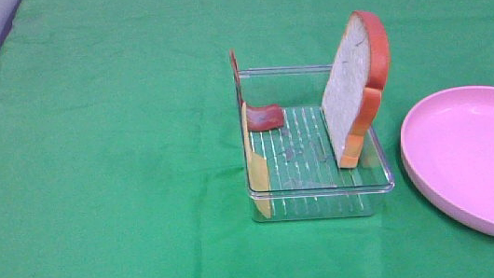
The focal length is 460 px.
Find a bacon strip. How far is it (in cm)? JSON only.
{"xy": [266, 117], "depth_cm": 52.8}
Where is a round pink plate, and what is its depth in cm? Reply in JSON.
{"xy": [475, 163], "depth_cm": 48.5}
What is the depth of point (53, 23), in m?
0.68
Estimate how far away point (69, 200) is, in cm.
46.3
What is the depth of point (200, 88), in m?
0.58
